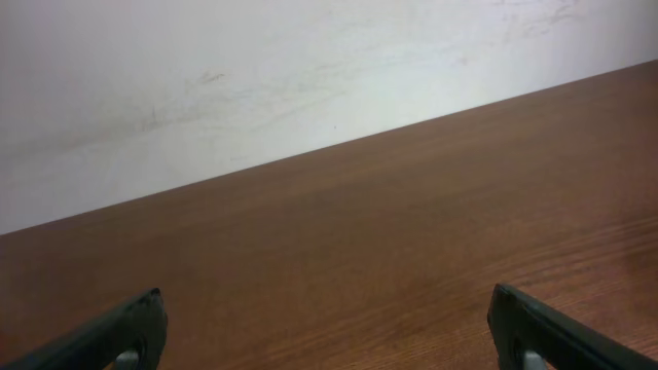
**Question:** Tell me which of the surface at (501,345) and the surface at (354,264) is more distant from the lens.
A. the surface at (354,264)
B. the surface at (501,345)
**Answer:** A

**Question:** Tell me which of the surface at (400,340) and the surface at (165,232) is more distant from the lens.
A. the surface at (165,232)
B. the surface at (400,340)
**Answer:** A

**Question:** Tell me which of the surface at (325,313) and the surface at (228,80) is more distant from the lens.
A. the surface at (228,80)
B. the surface at (325,313)
**Answer:** A

**Question:** Can you tell how far the surface at (628,272) is from the camera?
A. 48.3 centimetres
B. 28.3 centimetres
**Answer:** B

**Question:** Find the real distance, not the image one, between the surface at (165,232) and the surface at (501,345).
A. 90.1 centimetres
B. 49.2 centimetres
**Answer:** B

